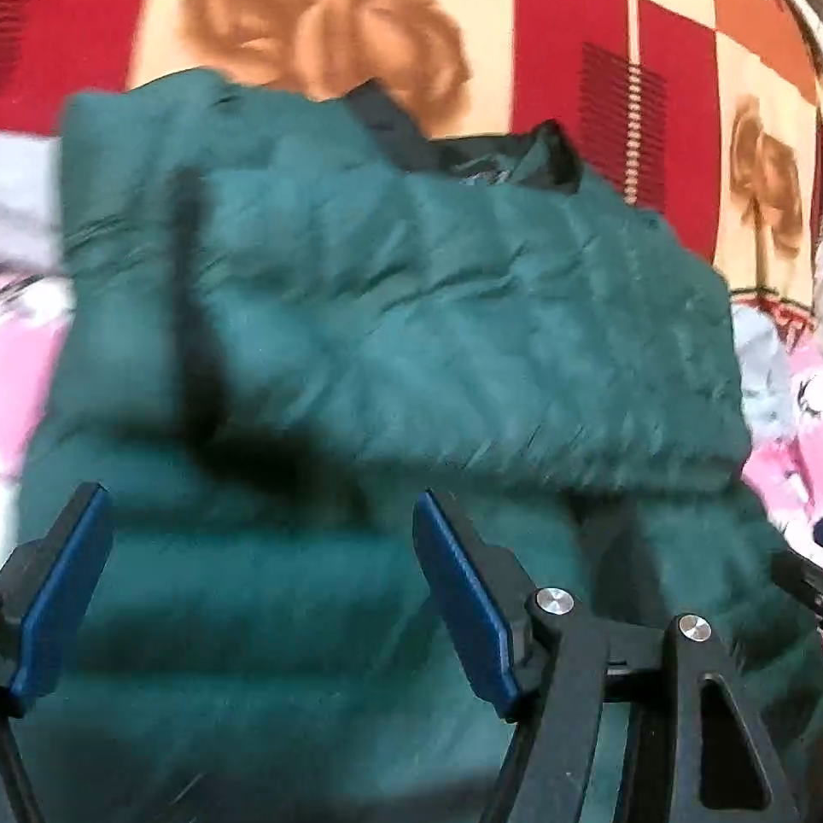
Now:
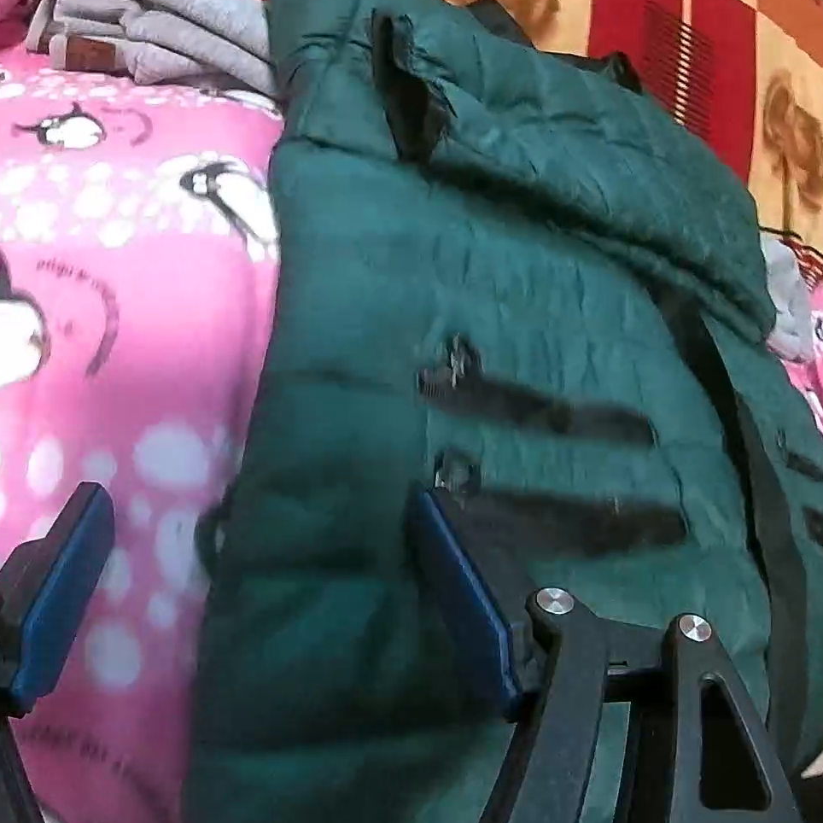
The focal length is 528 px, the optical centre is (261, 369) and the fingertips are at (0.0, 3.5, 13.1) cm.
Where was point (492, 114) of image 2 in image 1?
[325, 331]
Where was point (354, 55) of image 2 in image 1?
[145, 246]
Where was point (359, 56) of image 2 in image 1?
[152, 247]
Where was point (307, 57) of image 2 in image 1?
[82, 264]
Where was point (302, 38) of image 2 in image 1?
[79, 231]
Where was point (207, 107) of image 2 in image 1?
out of view
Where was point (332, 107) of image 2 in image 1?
[102, 351]
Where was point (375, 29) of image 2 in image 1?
[179, 195]
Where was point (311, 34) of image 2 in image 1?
[90, 223]
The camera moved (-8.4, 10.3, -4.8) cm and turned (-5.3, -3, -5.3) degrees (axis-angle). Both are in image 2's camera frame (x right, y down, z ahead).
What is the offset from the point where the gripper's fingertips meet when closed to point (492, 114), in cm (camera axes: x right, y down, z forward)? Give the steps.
Same point in image 1: (325, 331)
Lens distortion: too large to triangulate
Depth by eye ≈ 22.3 cm
Right of the camera ≈ 11.5 cm
Down from the camera ≈ -12.7 cm
Offset = (right, down, depth) − fingertips = (11.5, -12.7, 22.3) − (0.0, 3.5, 13.1) = (11.5, -16.2, 9.2) cm
If I closed now, would that point be between the fingertips? no
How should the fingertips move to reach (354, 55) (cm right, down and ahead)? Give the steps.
Same point in image 1: (145, 246)
Lens distortion: too large to triangulate
Depth by eye ≈ 24.8 cm
Right of the camera ≈ 5.1 cm
Down from the camera ≈ -17.2 cm
Offset = (right, down, depth) − fingertips = (5.1, -17.2, 24.8) − (0.0, 3.5, 13.1) = (5.1, -20.7, 11.7) cm
If I closed now, would that point be between the fingertips? no
